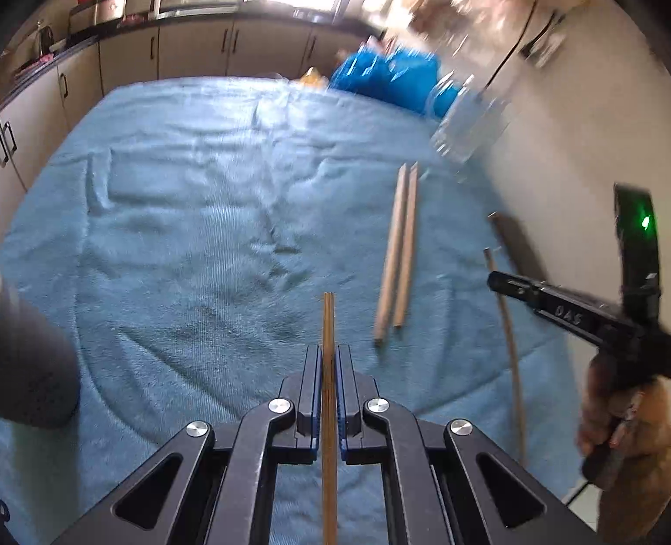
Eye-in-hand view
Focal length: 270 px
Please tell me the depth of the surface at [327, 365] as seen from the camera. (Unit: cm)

11.2

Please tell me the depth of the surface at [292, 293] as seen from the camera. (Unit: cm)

18.7

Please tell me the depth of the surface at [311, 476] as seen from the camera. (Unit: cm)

12.5

